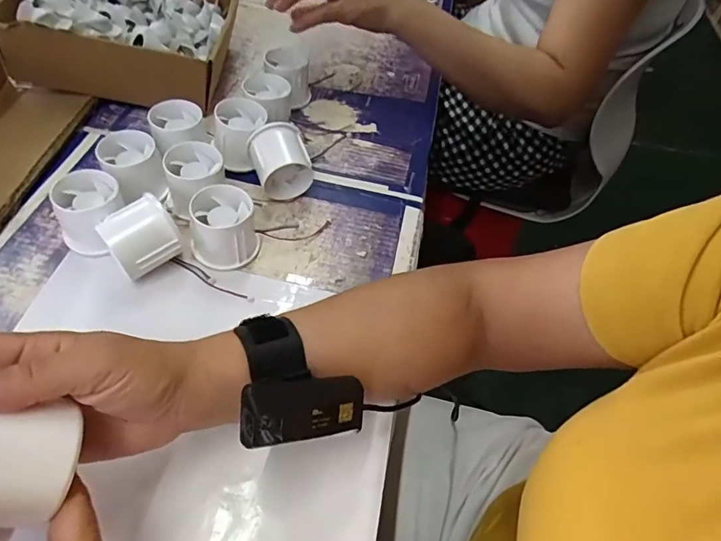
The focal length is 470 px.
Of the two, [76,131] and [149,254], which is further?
[76,131]

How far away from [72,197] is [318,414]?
0.940 ft

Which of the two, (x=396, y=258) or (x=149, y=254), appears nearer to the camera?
(x=149, y=254)

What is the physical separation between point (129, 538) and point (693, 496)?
0.29 m

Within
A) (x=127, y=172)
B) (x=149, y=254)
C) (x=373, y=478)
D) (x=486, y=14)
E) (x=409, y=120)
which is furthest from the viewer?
(x=486, y=14)

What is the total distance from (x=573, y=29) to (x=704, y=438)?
553 millimetres

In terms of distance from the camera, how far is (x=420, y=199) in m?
0.48

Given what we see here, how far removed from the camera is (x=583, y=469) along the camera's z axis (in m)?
0.24

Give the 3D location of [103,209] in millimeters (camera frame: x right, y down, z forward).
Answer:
(-205, -48, 363)

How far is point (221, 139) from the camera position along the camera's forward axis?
0.44m

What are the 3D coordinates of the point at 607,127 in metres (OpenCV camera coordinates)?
(0.366, -0.212, 0.730)

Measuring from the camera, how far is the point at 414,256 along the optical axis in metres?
0.44

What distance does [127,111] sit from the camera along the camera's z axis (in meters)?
0.51

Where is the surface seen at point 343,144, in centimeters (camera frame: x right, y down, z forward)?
(-1.9, -13.8, 51.9)

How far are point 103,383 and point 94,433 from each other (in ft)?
0.15

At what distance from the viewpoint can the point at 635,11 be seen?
0.58m

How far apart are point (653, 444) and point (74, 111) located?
555 mm

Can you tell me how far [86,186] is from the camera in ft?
1.26

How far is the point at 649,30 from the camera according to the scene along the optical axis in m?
0.65

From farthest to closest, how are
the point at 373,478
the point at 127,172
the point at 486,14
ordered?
the point at 486,14 > the point at 127,172 > the point at 373,478

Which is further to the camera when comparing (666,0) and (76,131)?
(666,0)

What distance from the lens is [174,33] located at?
52.0 cm
